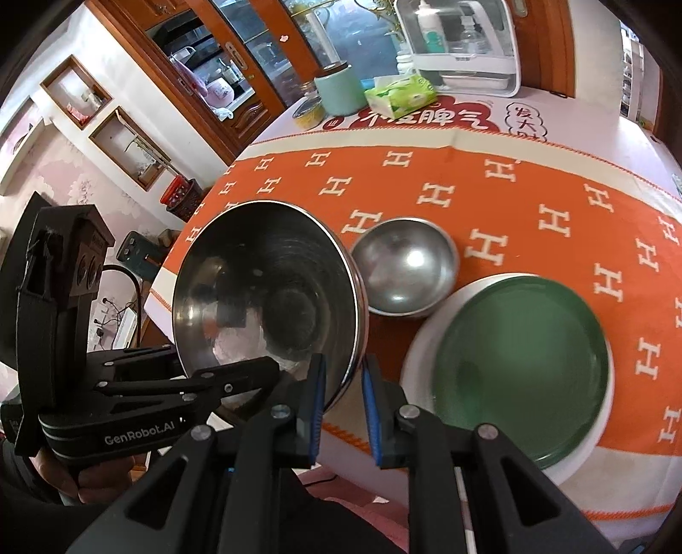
At what distance from the camera does the spot at <281, 257> appear? Round it.
Answer: 16 cm.
depth from camera for the spot at <463, 145>
Round it.
Answer: 35 cm.
Can you estimate how far the spot at <365, 123> is from the spot at <152, 396>? Round it.
Answer: 60 cm.
the depth at the spot at <528, 268>? Round it.
Answer: 24 cm.
How far from the camera would you say the spot at <169, 288> is? Round it.
Answer: 50 cm.
what is distance of the spot at <152, 396> to the camera
Round it.
Answer: 9 cm.
Say the depth of the spot at <365, 123>. Round it.
Answer: 49 cm.
